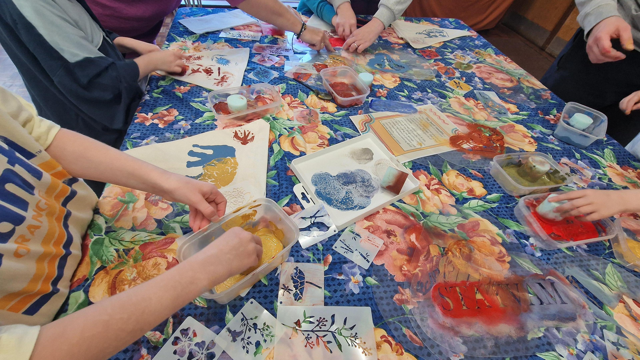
> Which one is more distant from the lens: the white plastic tray or the plastic container with paint at (217, 231)?
the white plastic tray
> Which is the far one, the surface at (602, 91) or the surface at (329, 217)?
the surface at (602, 91)
> I want to know how far the surface at (574, 278) is from the camera.
20.6 inches
> Distance from camera to the surface at (484, 220): does it exceed 10 inches? Yes or no?
yes
> Measure the surface at (484, 220) to the surface at (602, 91), straight line.
25.1 inches
